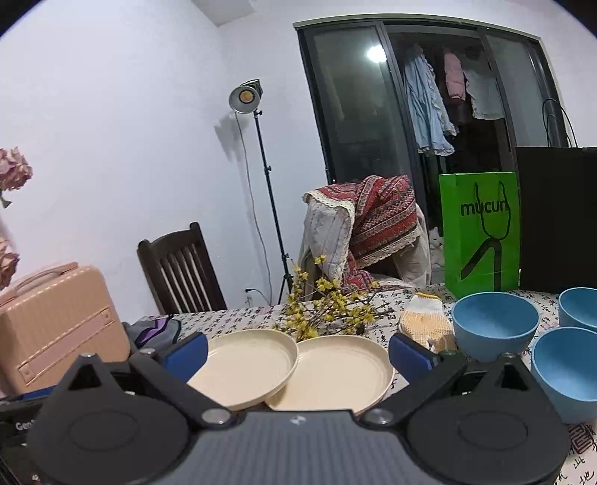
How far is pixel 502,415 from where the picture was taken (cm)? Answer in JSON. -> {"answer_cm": 4.5}
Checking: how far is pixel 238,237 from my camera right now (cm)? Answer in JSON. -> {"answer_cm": 178.2}
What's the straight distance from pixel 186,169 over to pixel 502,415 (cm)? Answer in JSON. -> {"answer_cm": 141.6}
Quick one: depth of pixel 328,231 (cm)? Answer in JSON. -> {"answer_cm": 104.2}
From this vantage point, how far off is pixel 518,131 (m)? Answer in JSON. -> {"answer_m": 1.562}
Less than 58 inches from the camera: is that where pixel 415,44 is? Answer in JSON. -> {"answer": false}
